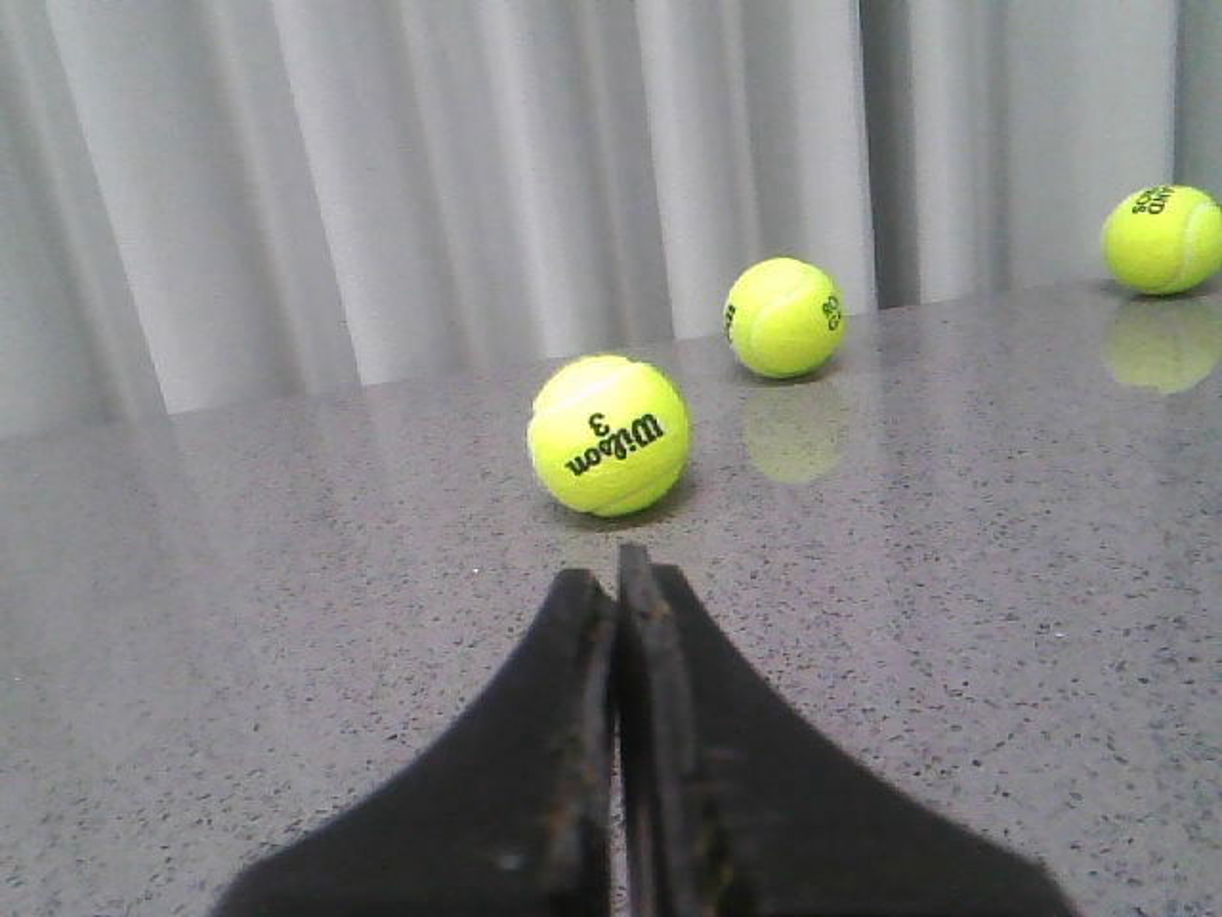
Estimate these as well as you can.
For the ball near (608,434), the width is 66 mm.
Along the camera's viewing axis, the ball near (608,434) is 366 mm out.
